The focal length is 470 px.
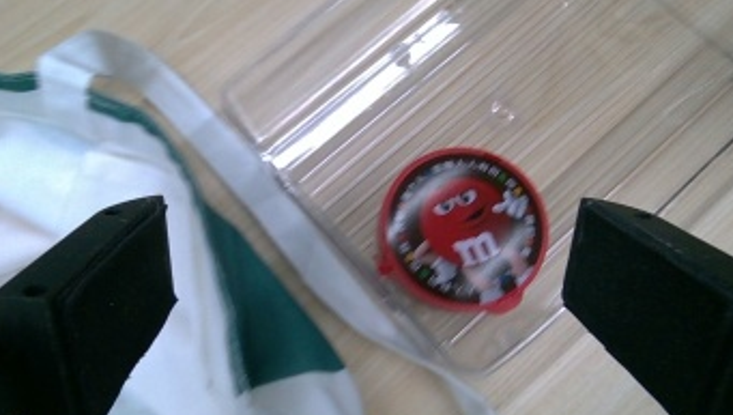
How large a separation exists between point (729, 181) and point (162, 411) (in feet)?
1.080

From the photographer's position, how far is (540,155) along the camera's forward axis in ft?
0.902

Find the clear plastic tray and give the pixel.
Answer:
[622,59]

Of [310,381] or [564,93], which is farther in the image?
[564,93]

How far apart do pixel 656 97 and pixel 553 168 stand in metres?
0.077

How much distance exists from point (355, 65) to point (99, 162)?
0.507ft

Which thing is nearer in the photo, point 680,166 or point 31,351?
point 31,351

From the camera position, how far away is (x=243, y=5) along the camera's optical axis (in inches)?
11.65

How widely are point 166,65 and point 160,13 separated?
0.154ft

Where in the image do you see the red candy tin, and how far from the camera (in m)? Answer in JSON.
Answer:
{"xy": [461, 229], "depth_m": 0.188}

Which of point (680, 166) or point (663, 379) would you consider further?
point (680, 166)

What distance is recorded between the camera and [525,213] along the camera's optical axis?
0.622 feet

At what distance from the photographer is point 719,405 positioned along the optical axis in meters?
0.070

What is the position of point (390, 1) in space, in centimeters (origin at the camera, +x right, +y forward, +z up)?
(1.4, 29.8, 13.0)

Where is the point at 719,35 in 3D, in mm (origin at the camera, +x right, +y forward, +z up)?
(210, 295, 103)

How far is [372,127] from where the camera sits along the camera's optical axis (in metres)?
0.278

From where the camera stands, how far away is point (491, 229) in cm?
18.8

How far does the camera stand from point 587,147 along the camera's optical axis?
10.89 inches

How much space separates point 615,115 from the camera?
28.2cm
